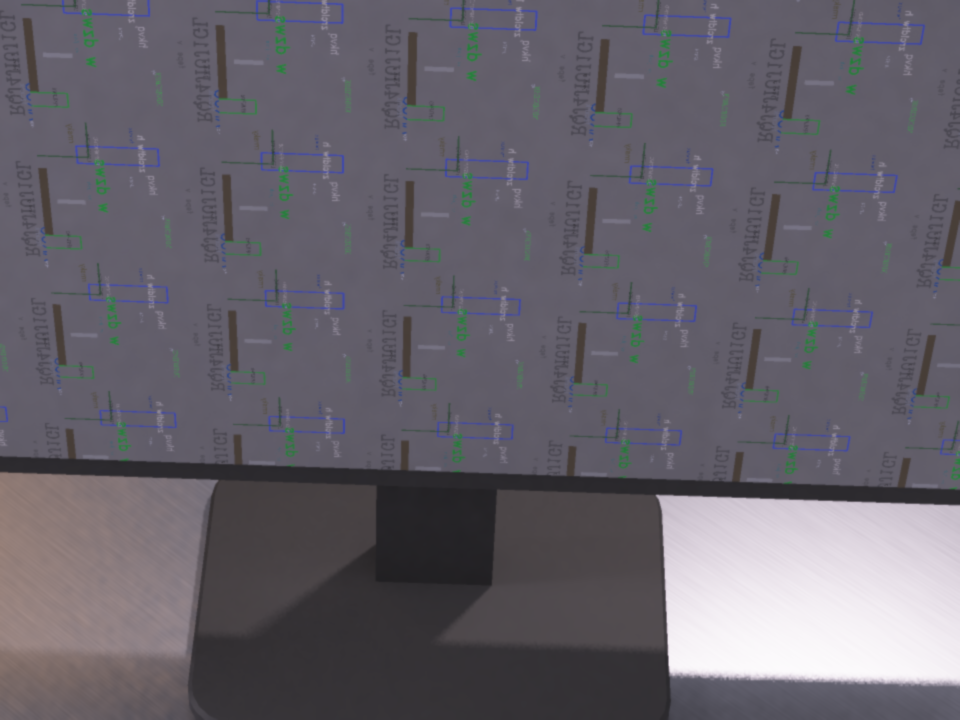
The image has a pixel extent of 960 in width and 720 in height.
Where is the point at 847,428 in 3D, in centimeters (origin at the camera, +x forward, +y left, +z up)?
(116.9, -16.1, -3.0)

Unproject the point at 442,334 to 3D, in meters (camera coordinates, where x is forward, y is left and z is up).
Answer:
(1.134, 0.016, 0.011)

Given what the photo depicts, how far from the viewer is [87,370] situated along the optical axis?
1152 mm

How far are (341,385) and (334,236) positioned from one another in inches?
3.35

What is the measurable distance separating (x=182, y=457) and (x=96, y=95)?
204 mm

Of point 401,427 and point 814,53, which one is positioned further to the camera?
point 401,427

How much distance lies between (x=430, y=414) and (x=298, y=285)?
93 millimetres

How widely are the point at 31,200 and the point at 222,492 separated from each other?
0.253 metres

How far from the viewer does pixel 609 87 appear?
104.2 cm

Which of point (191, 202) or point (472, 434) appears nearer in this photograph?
point (191, 202)

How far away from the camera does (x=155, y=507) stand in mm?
1302

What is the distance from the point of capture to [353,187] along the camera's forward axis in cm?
107.9

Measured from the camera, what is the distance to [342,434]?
1177 mm

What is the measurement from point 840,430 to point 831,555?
139mm

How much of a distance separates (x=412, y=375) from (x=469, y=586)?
14.8cm

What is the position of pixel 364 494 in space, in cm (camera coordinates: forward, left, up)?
(129.9, 5.6, -6.6)

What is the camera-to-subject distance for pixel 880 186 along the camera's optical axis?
3.525 feet

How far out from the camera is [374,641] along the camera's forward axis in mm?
1231

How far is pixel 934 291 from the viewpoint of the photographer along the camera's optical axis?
1113 millimetres

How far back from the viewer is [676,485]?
47.09 inches
